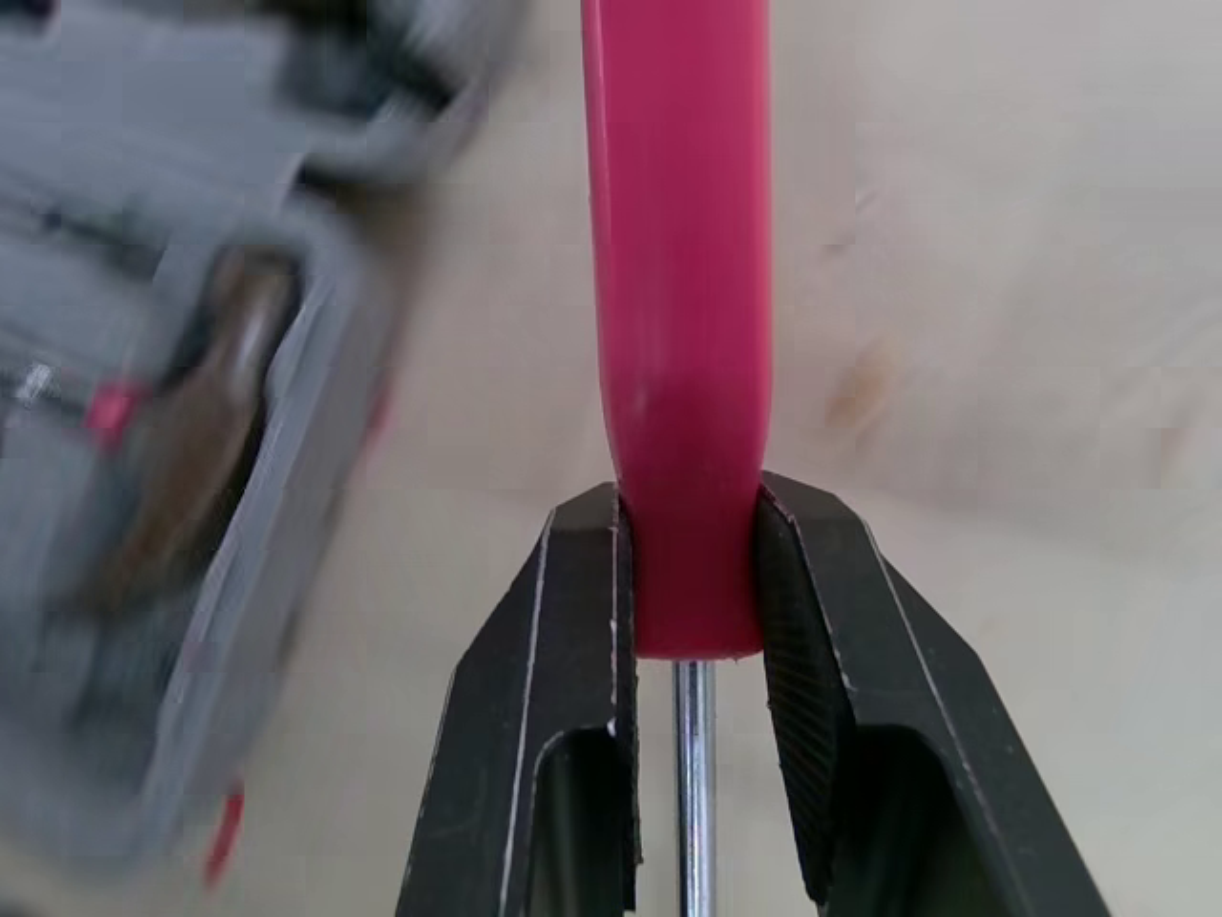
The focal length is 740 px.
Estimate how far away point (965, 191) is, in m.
0.112
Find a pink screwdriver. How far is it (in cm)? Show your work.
Position in the image: (678, 287)
Opposite edges: (614, 459), (763, 456)
Size in pixels = sqrt((763 - 614)**2 + (459 - 456)**2) = 149 px
Actual size ~ 1.7 cm
Depth = focal length * actual size / size in pixels = 740 * 1.7 / 149 = 8.4 cm
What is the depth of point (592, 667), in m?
0.062
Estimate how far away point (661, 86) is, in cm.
7.7
